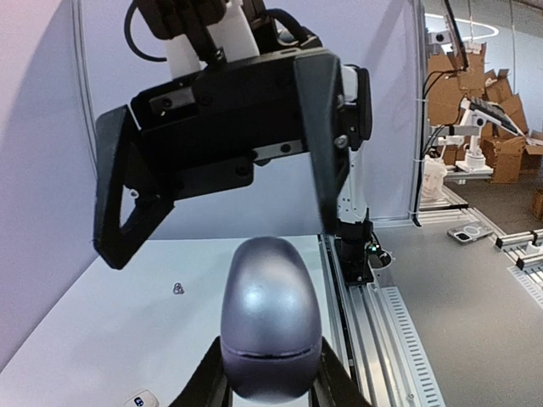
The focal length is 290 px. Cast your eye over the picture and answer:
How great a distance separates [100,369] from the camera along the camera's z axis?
427 millimetres

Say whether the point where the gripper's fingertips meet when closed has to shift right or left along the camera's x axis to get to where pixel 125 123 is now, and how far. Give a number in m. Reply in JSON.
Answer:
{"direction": "left", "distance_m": 0.068}

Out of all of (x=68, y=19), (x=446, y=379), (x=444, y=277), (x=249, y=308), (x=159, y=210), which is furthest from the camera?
(x=68, y=19)

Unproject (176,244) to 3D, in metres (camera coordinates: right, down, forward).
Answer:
(-0.293, 0.144, 0.870)

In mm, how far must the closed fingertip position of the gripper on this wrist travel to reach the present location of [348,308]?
525

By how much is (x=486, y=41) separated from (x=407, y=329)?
449.2 cm

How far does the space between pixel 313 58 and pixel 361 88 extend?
1.204 feet

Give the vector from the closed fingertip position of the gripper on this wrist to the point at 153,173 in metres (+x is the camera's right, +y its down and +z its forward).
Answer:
(-0.061, -0.066, 0.050)

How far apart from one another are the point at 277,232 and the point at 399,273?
1.370 ft

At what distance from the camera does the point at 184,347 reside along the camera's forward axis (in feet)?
1.620

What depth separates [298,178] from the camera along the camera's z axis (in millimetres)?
858

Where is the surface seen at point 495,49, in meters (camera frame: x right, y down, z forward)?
(3.251, -2.152, 2.883)

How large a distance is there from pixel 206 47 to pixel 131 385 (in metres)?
0.538

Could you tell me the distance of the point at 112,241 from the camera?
100 millimetres

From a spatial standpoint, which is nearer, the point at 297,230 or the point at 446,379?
the point at 446,379

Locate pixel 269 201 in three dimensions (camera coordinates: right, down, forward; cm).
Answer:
(0.0, 0.7, 88.8)

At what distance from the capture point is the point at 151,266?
0.759m

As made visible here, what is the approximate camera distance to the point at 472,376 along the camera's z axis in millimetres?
342

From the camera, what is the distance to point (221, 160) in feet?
0.516

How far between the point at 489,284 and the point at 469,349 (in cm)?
22.1

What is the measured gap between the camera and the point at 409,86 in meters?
0.727

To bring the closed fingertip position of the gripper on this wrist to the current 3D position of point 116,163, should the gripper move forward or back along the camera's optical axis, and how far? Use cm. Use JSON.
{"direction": "forward", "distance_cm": 1.8}

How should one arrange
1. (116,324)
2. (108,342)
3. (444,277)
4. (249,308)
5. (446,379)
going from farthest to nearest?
(444,277), (116,324), (108,342), (446,379), (249,308)

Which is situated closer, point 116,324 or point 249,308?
point 249,308

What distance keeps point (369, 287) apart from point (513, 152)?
3.883m

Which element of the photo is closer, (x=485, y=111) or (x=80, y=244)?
(x=485, y=111)

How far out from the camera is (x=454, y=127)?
29.38 inches
